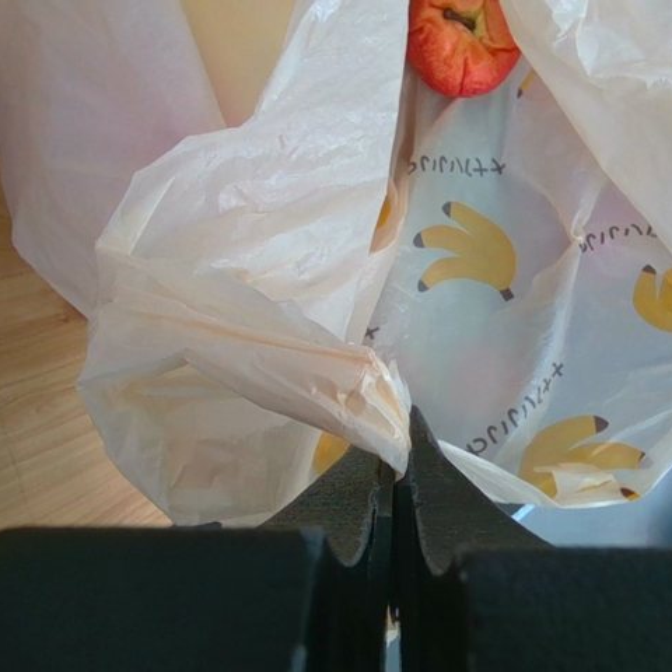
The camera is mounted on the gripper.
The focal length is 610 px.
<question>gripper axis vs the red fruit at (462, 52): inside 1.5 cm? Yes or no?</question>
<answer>No.</answer>
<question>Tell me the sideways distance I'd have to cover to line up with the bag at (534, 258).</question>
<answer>Right 6.3 cm.</answer>
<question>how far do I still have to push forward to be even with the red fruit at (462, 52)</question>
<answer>21.9 cm.</answer>
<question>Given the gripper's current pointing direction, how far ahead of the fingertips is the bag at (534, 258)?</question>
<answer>13.1 cm.</answer>
